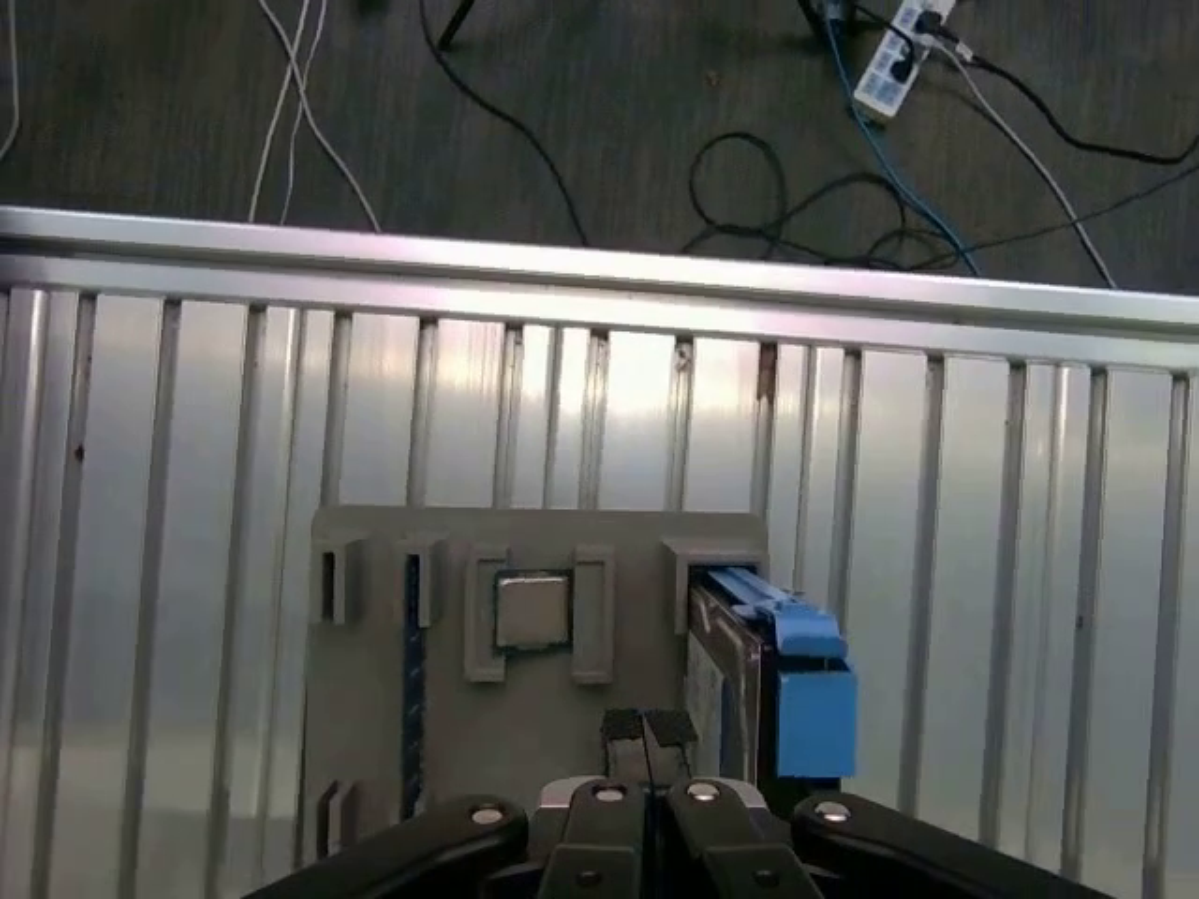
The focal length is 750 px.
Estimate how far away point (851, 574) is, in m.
0.350
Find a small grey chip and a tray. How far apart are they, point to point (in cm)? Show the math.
Small grey chip: pixel (529, 611), depth ≈ 32.8 cm
Tray: pixel (377, 712), depth ≈ 33.5 cm
Difference across the image ≈ 8.4 cm
Depth difference = 33.5 − 32.8 = 0.7 cm
Total distance = √(difference across the image² + depth difference²) = √(8.4² + 0.7²) = 8.4 cm
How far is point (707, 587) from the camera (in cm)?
28.5
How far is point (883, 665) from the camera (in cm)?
34.9
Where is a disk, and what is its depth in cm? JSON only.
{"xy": [797, 695], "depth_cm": 18.7}
